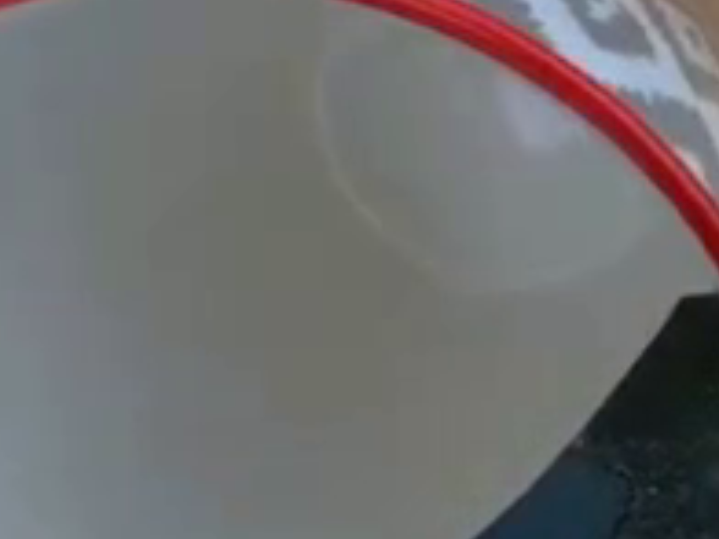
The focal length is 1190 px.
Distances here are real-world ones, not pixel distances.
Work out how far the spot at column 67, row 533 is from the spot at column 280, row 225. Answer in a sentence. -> As the crow flies, the spot at column 67, row 533 to the spot at column 280, row 225 is 4.5 centimetres.
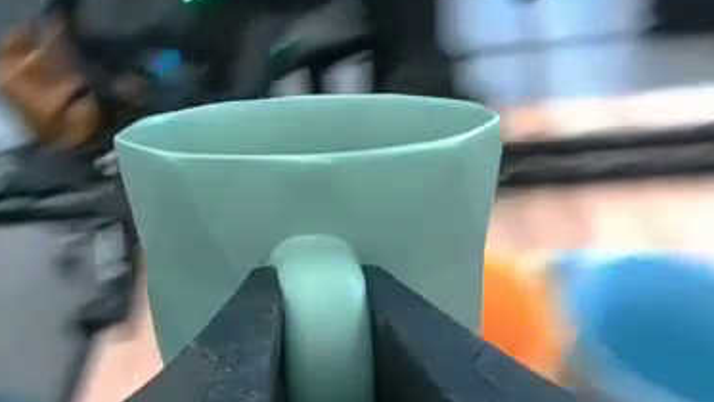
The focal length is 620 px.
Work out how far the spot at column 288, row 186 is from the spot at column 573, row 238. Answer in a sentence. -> As the crow flies, the spot at column 288, row 186 to the spot at column 573, row 238 is 63.9 centimetres.
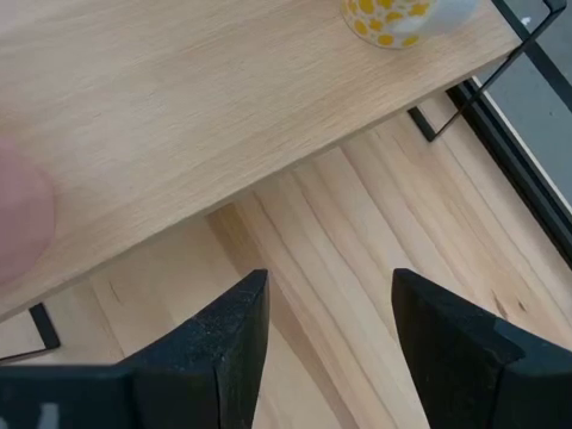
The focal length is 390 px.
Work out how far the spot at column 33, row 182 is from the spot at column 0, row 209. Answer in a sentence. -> As the crow flies, the spot at column 33, row 182 to the spot at column 0, row 209 is 3.5 centimetres.
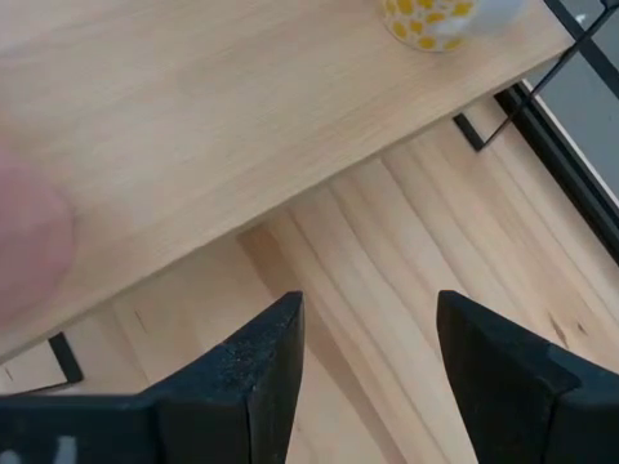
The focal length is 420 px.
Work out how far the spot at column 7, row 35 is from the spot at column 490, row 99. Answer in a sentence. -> As the crow flies, the spot at column 7, row 35 to the spot at column 490, row 99 is 37.1 centimetres.
